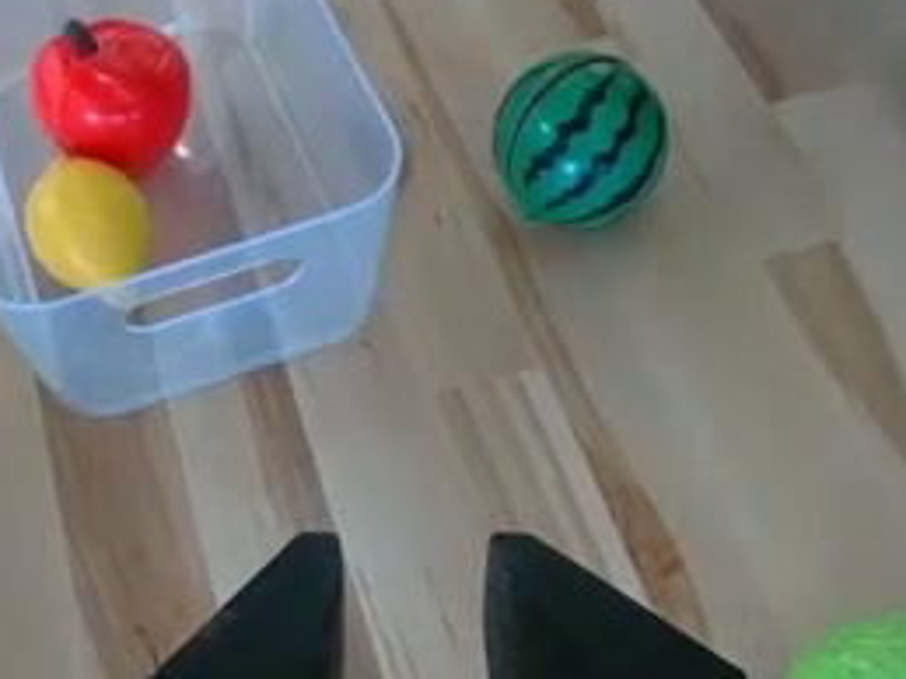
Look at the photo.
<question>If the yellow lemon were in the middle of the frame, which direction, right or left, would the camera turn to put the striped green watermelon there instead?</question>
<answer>Right.</answer>
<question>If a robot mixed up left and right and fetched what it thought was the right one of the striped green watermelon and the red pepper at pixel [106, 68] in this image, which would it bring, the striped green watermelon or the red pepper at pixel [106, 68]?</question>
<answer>The red pepper.</answer>
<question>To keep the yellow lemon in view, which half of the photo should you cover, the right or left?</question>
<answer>Right.</answer>
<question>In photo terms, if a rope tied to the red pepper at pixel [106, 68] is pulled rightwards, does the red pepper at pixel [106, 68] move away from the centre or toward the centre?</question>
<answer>Toward the centre.</answer>
